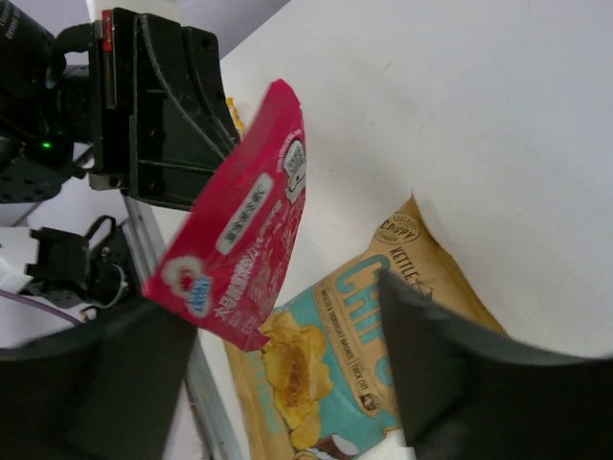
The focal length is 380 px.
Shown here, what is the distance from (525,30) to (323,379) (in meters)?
0.47

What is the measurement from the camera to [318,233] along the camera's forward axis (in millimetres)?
470

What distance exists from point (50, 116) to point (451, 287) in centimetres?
32.9

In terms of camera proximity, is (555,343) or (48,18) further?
(48,18)

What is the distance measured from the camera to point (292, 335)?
35.5cm

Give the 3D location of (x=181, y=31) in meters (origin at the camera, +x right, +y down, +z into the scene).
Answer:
(-0.071, -0.116, 0.211)

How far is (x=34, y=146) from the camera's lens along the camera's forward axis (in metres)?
0.26

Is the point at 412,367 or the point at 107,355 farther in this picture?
the point at 412,367

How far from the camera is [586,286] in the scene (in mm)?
337

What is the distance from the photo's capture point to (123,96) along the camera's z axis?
0.665 ft

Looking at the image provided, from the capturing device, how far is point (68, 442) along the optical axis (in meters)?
0.07

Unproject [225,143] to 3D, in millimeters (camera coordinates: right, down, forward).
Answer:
(-45, -51, 208)

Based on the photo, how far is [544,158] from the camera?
39.0 centimetres

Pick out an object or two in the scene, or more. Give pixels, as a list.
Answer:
- packet (239, 244)

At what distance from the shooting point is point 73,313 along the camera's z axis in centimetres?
58.4

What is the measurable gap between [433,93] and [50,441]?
504 mm

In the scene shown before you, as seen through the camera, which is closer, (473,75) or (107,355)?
(107,355)

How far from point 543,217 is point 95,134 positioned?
39.3 centimetres
